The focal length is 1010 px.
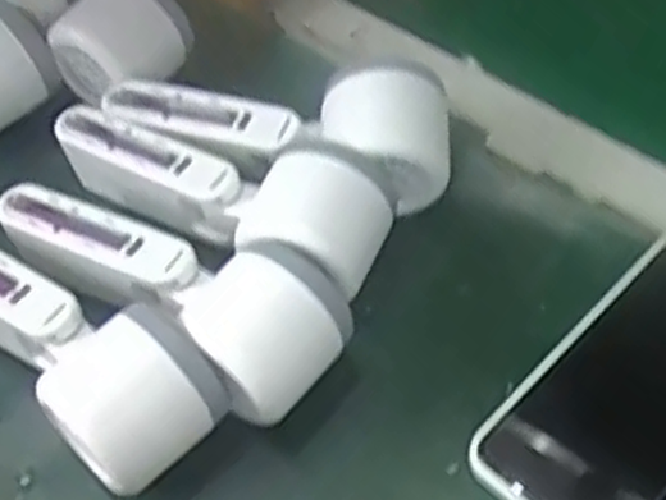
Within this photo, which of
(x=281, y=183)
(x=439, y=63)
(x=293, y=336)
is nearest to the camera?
(x=293, y=336)

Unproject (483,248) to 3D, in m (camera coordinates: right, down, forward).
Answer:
(0.070, -0.001, 0.471)

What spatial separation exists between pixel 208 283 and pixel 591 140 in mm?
196

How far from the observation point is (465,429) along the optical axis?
0.404m

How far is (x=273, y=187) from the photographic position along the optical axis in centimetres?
43.9

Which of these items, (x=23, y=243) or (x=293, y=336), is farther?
(x=23, y=243)

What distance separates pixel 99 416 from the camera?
1.281ft

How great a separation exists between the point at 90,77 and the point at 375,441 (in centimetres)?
23.5

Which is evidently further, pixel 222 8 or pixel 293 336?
pixel 222 8

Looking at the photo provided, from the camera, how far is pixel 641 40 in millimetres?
872

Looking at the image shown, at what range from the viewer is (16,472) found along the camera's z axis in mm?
419

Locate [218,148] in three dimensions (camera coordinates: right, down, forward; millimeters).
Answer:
(-51, -45, 457)

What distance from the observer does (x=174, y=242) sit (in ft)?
1.392

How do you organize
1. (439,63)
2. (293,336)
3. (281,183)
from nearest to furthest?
(293,336) < (281,183) < (439,63)

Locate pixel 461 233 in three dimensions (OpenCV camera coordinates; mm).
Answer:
(61, -8, 477)

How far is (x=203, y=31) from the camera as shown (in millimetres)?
537

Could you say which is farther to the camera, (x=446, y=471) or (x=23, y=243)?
(x=23, y=243)

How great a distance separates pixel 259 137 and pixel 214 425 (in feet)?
0.439

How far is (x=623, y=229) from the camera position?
0.461 m

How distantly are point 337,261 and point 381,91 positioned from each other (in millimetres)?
87

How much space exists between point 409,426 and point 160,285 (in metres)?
0.116

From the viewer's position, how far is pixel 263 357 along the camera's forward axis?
38.8 cm

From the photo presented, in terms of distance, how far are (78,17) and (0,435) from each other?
216 mm
